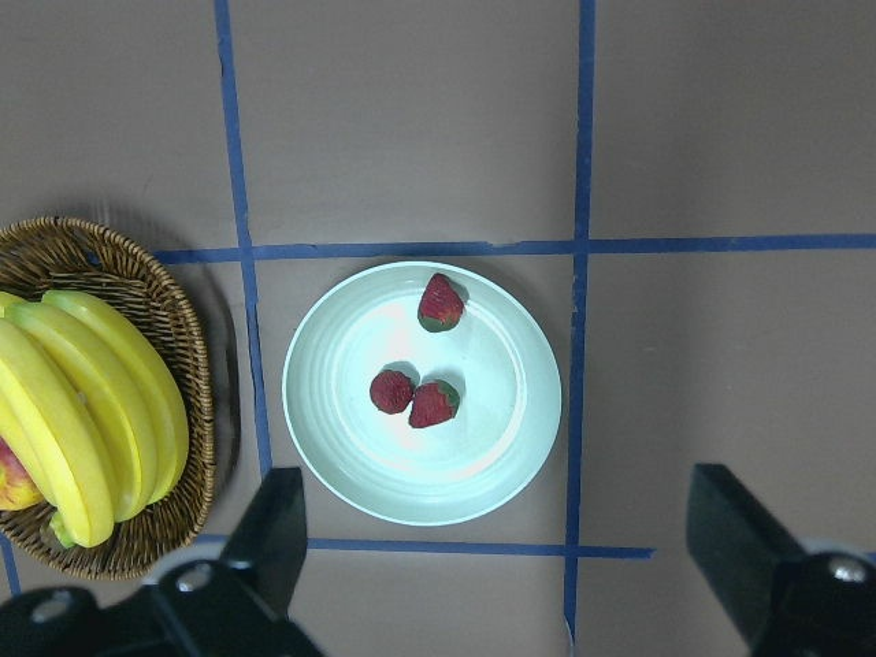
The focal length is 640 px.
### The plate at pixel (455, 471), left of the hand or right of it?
left

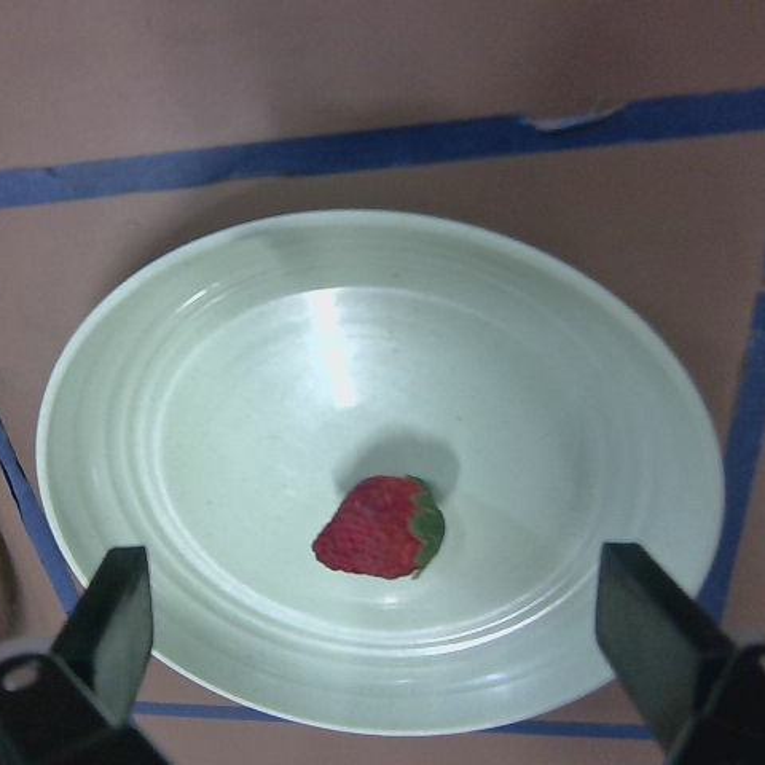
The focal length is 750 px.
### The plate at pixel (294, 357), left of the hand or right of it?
left

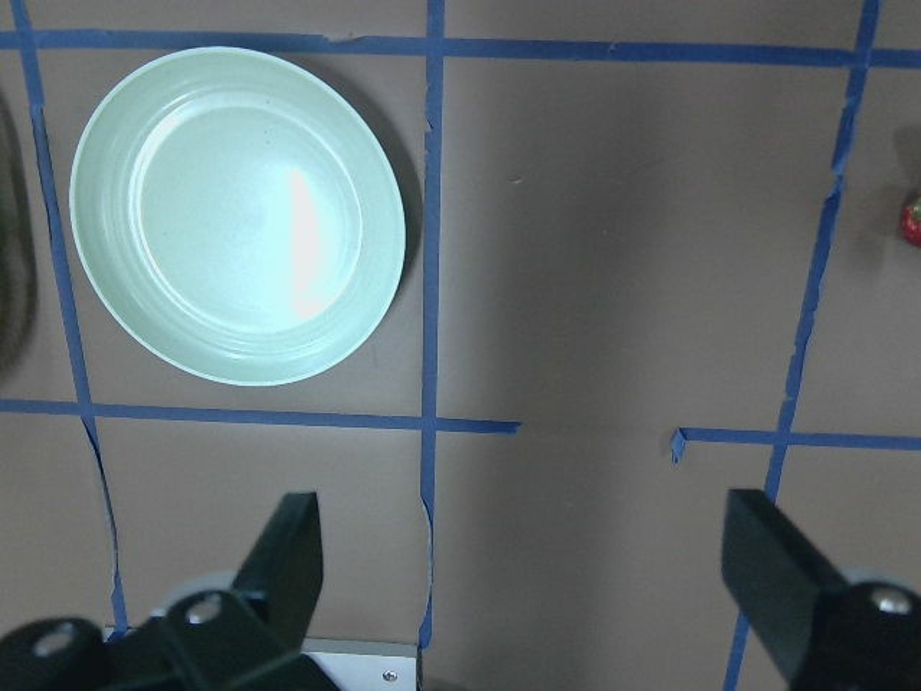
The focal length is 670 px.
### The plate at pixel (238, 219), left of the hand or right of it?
left

